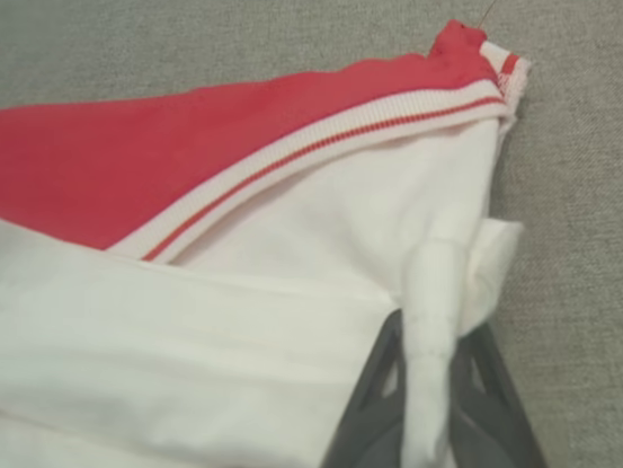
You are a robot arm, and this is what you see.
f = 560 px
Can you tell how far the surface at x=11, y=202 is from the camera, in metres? 0.166 metres
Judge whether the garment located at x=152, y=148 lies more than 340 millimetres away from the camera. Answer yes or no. no
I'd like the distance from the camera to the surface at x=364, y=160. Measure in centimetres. 13.5 centimetres
